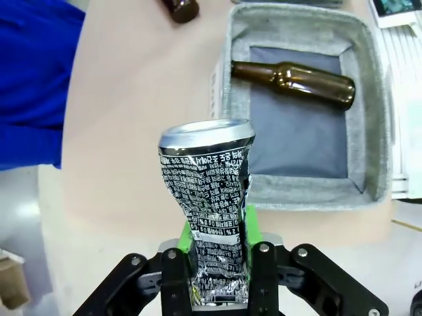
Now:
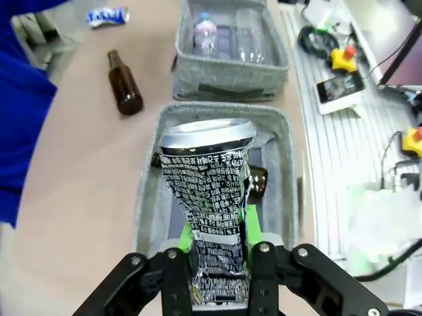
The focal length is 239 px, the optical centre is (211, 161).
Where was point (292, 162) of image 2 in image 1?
[381, 75]
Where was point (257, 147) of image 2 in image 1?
[334, 56]
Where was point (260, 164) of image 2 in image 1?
[340, 73]
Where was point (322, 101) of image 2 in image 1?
[379, 14]
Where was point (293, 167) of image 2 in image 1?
[382, 80]
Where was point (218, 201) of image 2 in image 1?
moved
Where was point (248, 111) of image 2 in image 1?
[328, 16]
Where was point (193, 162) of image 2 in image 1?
moved
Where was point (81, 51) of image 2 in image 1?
out of view
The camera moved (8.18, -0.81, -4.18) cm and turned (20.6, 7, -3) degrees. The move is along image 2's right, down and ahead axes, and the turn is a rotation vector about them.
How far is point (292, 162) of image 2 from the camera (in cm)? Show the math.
Same point in image 1: (381, 75)
Lens distortion: too large to triangulate
Depth ≈ 35.2 cm
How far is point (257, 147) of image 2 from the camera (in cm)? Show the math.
Same point in image 1: (334, 56)
Lens distortion: too large to triangulate
Depth ≈ 44.1 cm
